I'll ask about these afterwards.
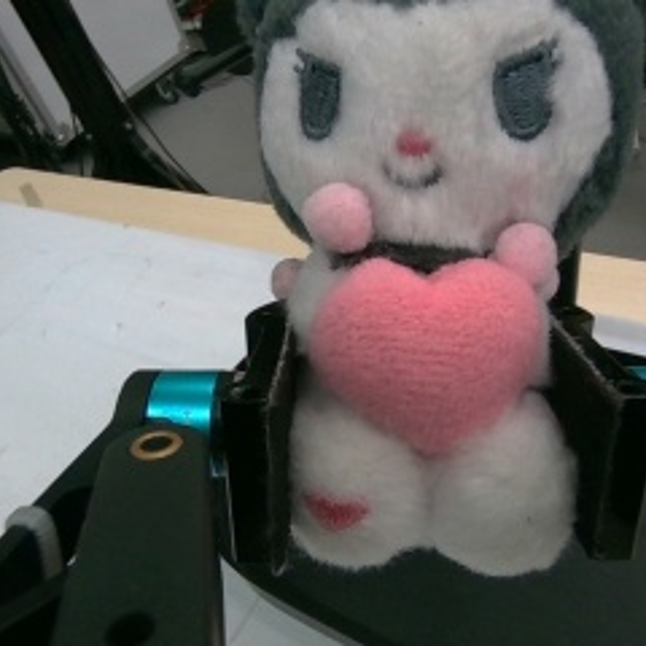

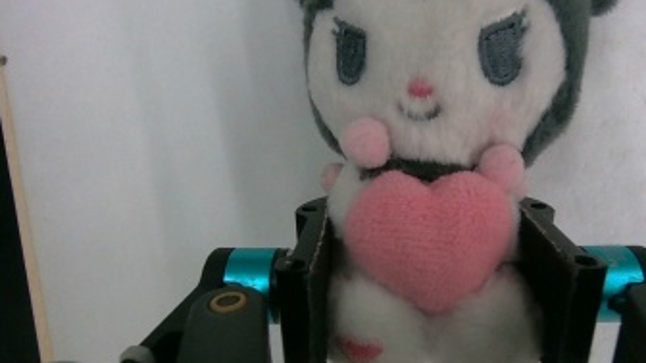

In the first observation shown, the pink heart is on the right.
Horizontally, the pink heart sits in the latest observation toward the right.
